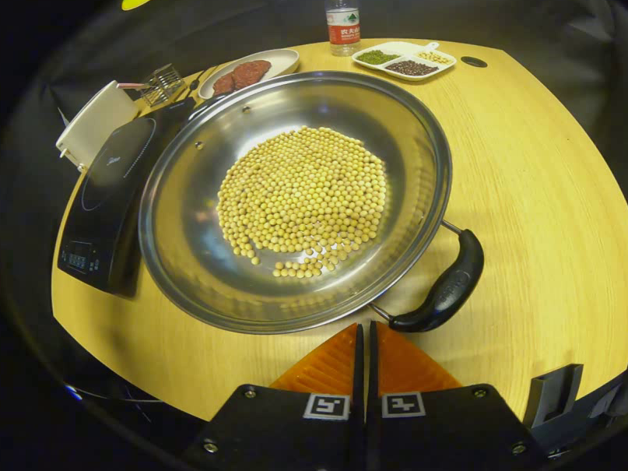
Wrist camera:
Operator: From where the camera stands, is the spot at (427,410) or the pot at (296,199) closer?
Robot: spot at (427,410)
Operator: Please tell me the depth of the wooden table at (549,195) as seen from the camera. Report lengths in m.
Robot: 0.179
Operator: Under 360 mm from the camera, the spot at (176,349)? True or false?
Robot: true
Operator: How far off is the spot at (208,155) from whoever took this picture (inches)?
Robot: 10.3
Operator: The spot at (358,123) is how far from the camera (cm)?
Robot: 23.2
